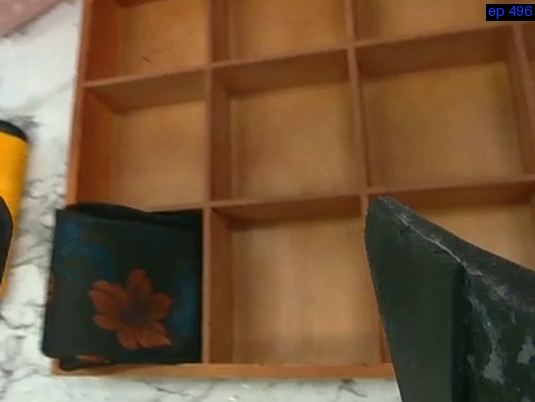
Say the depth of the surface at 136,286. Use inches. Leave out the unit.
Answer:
12.1
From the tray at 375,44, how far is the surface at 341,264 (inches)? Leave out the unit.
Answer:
4.9
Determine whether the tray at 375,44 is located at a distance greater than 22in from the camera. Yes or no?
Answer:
No
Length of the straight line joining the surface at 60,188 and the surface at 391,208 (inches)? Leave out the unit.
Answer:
12.7
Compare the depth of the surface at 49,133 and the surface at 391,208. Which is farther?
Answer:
surface at 49,133
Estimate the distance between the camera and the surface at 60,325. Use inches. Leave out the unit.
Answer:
11.7
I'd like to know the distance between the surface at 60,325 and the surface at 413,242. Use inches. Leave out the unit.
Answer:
8.9
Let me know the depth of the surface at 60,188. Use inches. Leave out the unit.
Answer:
16.3
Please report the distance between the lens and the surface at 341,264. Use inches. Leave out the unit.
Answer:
14.1
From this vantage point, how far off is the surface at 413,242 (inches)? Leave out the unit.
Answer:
4.7
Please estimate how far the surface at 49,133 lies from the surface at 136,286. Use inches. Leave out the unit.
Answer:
6.9
